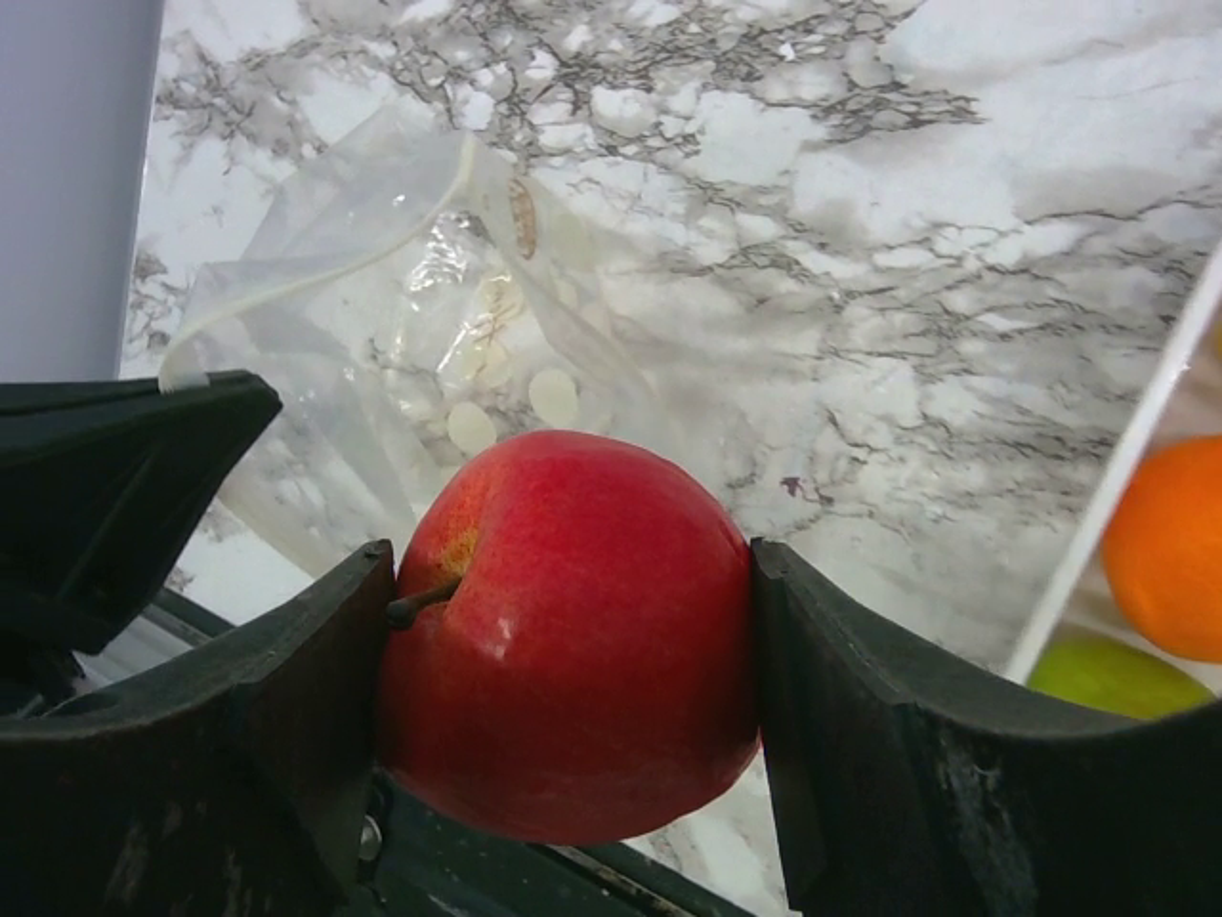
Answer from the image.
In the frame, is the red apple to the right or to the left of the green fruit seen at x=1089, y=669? left
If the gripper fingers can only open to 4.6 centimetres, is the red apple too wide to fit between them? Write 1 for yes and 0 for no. 1
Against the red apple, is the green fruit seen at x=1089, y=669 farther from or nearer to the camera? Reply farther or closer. farther
